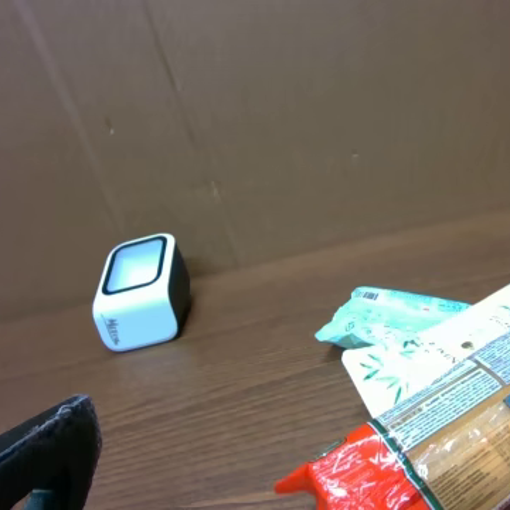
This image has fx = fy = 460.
Operator: From the end effector's own viewpoint, up or down to point at the red-ended packet near [445, 454]?
1. down
2. up
Robot: 1
Operator: How should I move, left or right, to get my gripper in line with the red-ended packet near [445, 454]?
1. right
2. left
Robot: 1
Operator: how far forward must the claw go to be level with the red-ended packet near [445, 454]
1. 0.11 m
2. 0.06 m
Robot: 1
